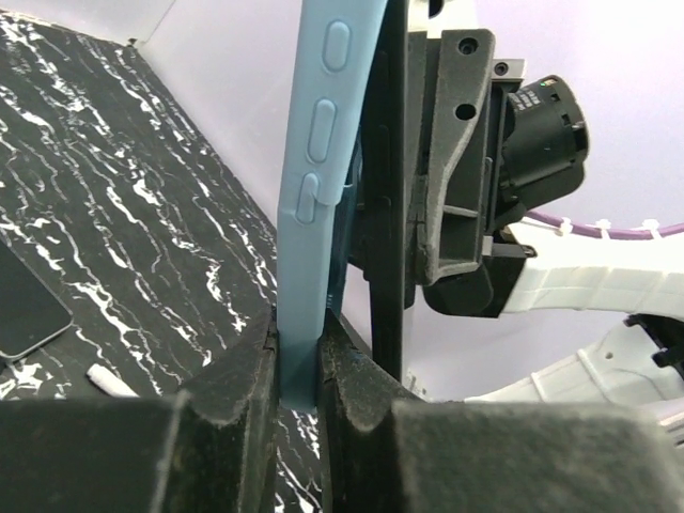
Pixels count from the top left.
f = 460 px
A straight line from the light-blue phone case located at (x=321, y=160) to the spot at pixel (x=206, y=397) would be 50mm long.
A straight line from the spot at pixel (x=675, y=357) to the spot at pixel (x=21, y=297) would be 530mm long.
The spot at pixel (x=675, y=357) is at a depth of 400mm.
